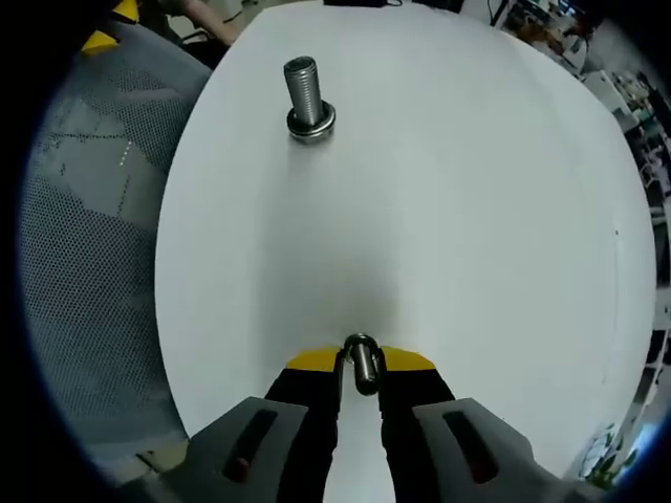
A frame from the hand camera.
[INFO] the point at (x=520, y=198) distance from lens: 15 centimetres
[INFO] the point at (x=402, y=190) or the threaded stud at (x=303, y=92) in front: the threaded stud at (x=303, y=92)
[INFO] white table pixel: (x=472, y=210)
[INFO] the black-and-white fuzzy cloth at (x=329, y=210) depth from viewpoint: not visible
